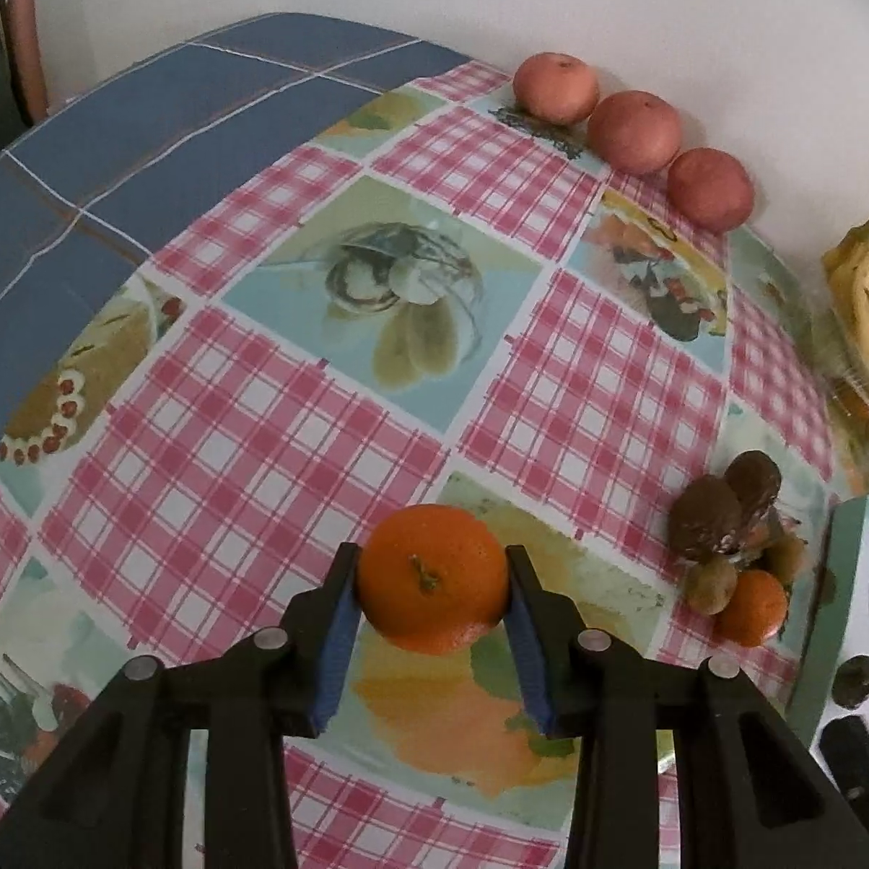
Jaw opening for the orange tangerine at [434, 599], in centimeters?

~3.5 centimeters

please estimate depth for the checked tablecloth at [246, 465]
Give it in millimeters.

~149 millimeters

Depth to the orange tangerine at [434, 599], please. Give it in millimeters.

~92 millimeters

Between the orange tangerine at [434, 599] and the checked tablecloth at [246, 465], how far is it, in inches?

~3.6 inches

